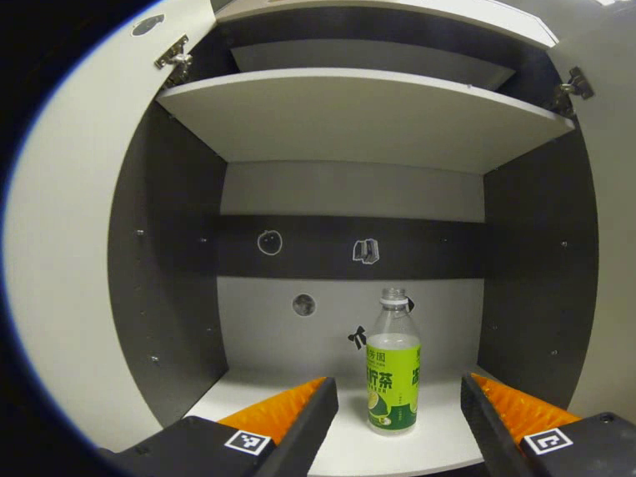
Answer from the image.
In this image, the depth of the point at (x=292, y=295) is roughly 446 mm.
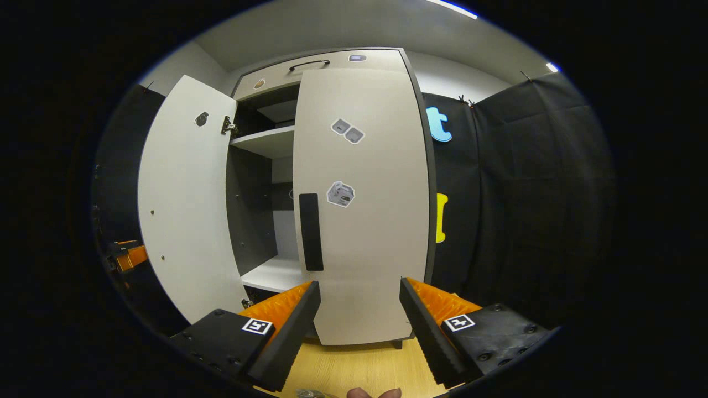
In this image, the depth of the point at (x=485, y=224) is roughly 874 mm.
